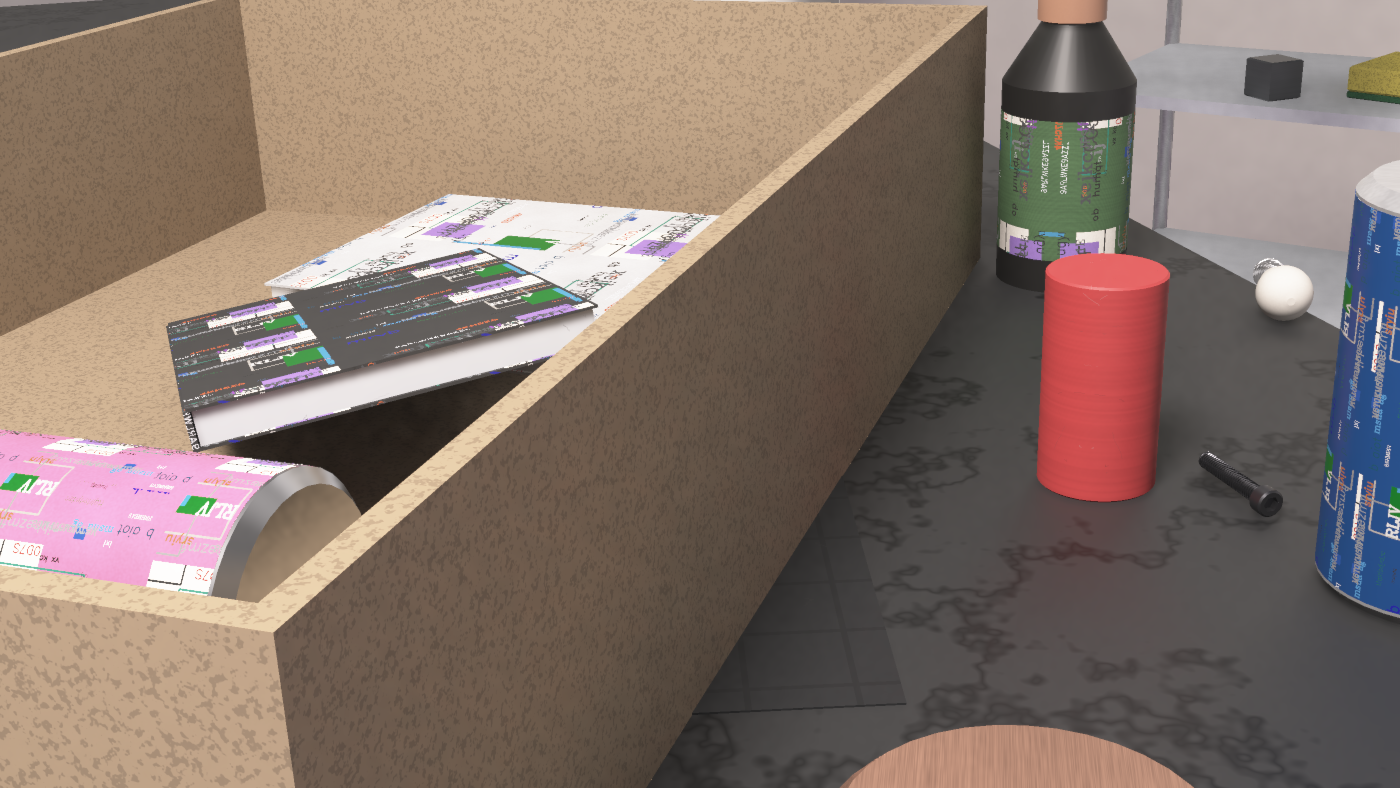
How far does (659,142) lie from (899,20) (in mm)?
136

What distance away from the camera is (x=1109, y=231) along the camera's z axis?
759 millimetres

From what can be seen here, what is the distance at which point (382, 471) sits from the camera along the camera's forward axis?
596mm

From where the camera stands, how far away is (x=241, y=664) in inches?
10.02

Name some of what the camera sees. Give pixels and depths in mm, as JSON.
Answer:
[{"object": "book", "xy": [365, 343], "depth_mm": 546}, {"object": "bottle", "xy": [1064, 144], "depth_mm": 740}]

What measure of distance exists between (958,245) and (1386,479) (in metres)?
0.317

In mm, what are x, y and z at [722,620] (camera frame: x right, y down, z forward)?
(6, 62, 466)

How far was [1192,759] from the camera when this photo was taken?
0.421m

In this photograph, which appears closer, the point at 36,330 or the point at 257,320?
the point at 257,320

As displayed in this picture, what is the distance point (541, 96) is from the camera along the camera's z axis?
2.812ft

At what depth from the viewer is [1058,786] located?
353 millimetres

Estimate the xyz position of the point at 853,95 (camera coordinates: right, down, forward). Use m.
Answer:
(0.073, -0.141, 0.804)

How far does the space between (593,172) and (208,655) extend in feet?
2.053

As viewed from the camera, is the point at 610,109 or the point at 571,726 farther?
the point at 610,109

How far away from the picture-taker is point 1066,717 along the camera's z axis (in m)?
0.441

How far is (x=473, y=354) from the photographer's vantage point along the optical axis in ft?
1.726

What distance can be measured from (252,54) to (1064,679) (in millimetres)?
614

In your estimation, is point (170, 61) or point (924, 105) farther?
point (170, 61)
